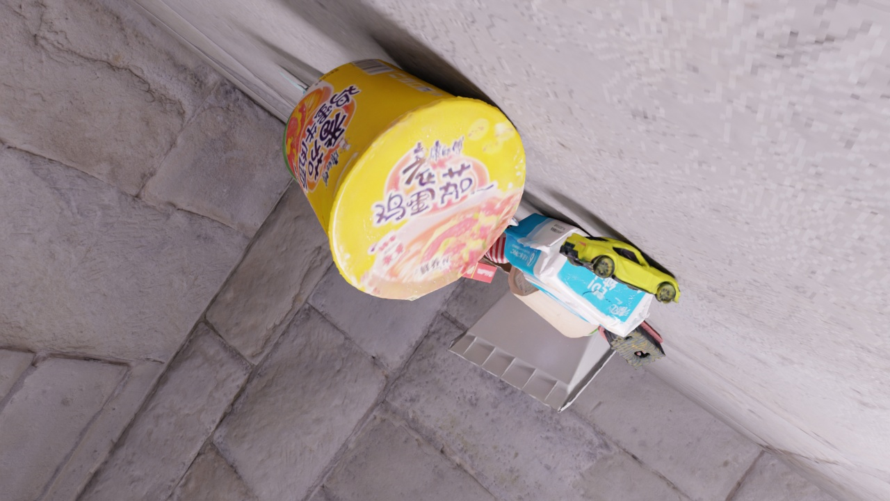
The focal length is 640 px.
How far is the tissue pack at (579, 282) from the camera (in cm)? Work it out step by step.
Edge pixels: (519, 222), (634, 328)
Actual size ≈ 15.1 cm
Size in the image = √((634 - 519)² + (328 - 222)²) = 156 px
Distance from the camera = focal length · actual size / size in the image = 640 · 15.1 / 156 = 61.9 cm
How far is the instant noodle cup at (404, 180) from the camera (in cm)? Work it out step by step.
Edge pixels: (286, 166), (525, 166)
Actual size ≈ 15.7 cm
Size in the image = 525 - 286 = 239 px
Distance from the camera = focal length · actual size / size in the image = 640 · 15.7 / 239 = 42.0 cm
